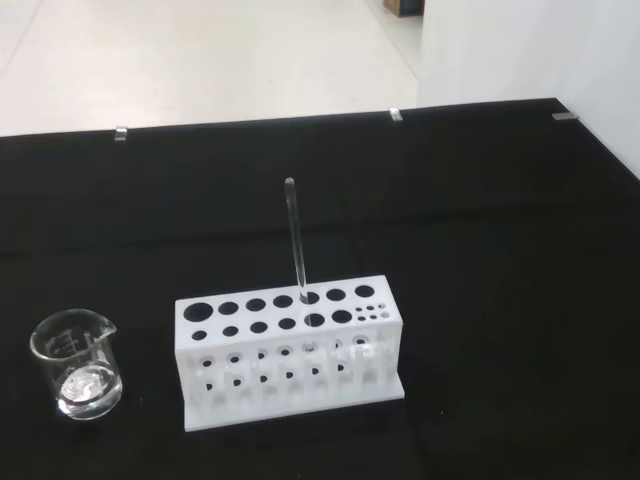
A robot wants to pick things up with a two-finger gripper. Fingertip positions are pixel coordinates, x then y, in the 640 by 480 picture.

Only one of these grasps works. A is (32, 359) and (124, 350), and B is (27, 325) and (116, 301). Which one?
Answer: A

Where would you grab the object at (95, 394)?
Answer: [[31, 371], [123, 335]]

